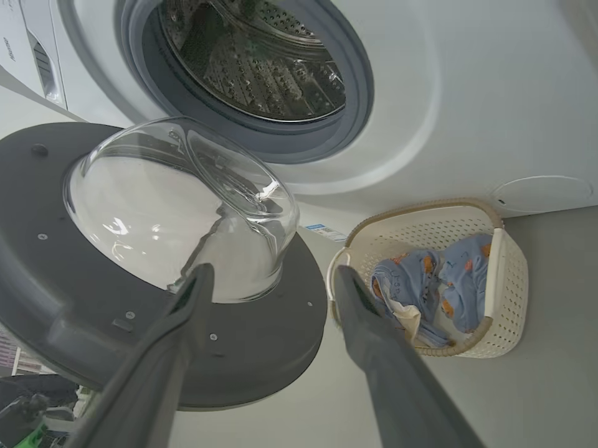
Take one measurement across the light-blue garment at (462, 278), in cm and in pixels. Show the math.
Actual size ≈ 13.6 cm
Opposite edges: (458, 329), (467, 237)
Size in pixels = √((467 − 458)² + (329 − 237)²) = 92 px
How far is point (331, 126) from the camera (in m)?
0.437
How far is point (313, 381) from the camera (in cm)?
67.3
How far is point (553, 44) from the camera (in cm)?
21.1
